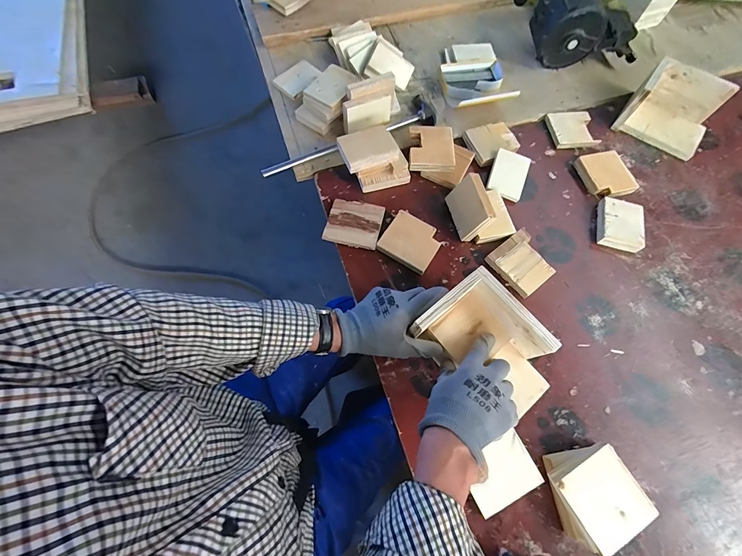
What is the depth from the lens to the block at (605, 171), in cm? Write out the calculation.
Edge pixels: (593, 153), (619, 196)
Real size across the line of sight ≈ 9.7 cm
Size in the image = √((619 − 593)² + (196 − 153)²) = 50 px
Focal length ≈ 330 px
Depth = focal length × real size ÷ size in the image = 330 × 9.7 ÷ 50 = 64.0 cm
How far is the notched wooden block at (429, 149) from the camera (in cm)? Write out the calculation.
Edge pixels: (408, 155), (454, 155)
Real size across the line of sight ≈ 8.6 cm
Size in the image = 454 − 408 = 46 px
Depth = focal length × real size ÷ size in the image = 330 × 8.6 ÷ 46 = 61.7 cm
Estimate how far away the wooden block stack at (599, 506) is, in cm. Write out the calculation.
Edge pixels: (545, 454), (617, 552)
Real size across the line of sight ≈ 15.7 cm
Size in the image = √((617 − 545)² + (552 − 454)²) = 122 px
Depth = focal length × real size ÷ size in the image = 330 × 15.7 ÷ 122 = 42.5 cm
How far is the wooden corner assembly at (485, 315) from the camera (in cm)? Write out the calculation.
Edge pixels: (472, 271), (554, 353)
Real size across the line of sight ≈ 15.8 cm
Size in the image = √((554 − 472)² + (353 − 271)²) = 116 px
Depth = focal length × real size ÷ size in the image = 330 × 15.8 ÷ 116 = 44.9 cm
